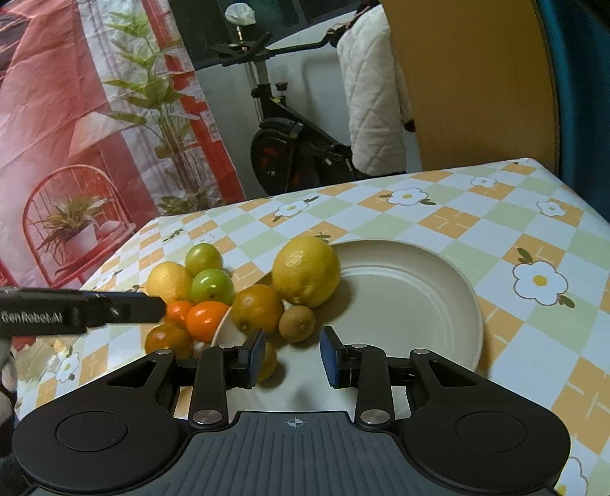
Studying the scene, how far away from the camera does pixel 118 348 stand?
28.9 centimetres

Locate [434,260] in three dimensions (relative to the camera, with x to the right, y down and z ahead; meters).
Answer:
(0.110, -0.006, 0.205)

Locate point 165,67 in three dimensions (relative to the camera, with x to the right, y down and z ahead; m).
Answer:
(-0.513, -0.798, 0.840)

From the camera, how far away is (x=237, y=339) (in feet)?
0.73

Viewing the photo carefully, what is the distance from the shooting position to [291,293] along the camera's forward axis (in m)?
0.21

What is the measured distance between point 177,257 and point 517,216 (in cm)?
48.3

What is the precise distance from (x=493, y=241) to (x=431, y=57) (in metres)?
0.40

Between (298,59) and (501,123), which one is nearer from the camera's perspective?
(501,123)

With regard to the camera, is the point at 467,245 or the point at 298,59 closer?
the point at 467,245

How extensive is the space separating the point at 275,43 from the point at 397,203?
1367 mm

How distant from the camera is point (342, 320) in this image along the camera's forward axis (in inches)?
8.57

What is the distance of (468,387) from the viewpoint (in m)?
0.06

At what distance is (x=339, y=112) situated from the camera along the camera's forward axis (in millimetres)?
1245

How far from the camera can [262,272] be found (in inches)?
12.65

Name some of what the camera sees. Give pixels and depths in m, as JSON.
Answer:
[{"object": "big yellow lemon", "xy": [307, 270], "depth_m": 0.212}]

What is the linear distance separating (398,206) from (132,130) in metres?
1.00

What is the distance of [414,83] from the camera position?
440 mm

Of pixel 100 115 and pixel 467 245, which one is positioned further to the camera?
pixel 100 115
